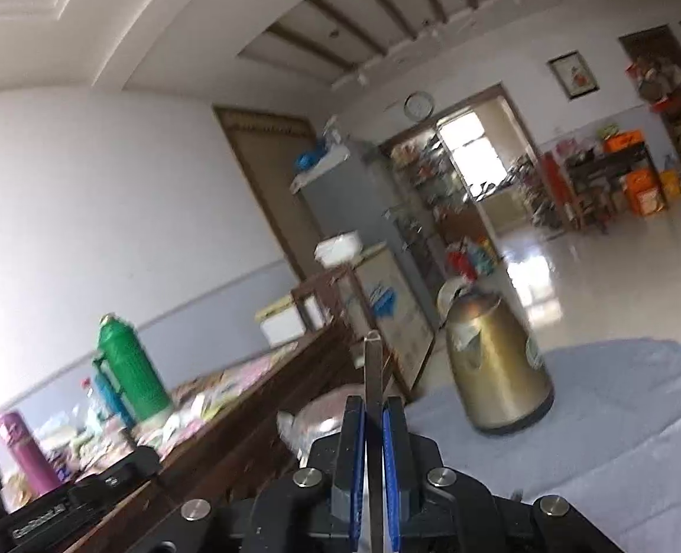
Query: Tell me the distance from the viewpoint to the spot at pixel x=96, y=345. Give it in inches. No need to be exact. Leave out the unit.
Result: 52
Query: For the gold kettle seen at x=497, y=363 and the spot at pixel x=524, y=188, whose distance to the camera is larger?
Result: spot at pixel x=524, y=188
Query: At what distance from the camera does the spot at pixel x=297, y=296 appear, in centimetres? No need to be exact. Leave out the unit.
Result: 184
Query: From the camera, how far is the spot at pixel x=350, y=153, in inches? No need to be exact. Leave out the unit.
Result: 114
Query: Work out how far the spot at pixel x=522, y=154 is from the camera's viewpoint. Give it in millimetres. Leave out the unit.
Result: 4070
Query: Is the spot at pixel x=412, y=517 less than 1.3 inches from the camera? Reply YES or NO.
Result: NO
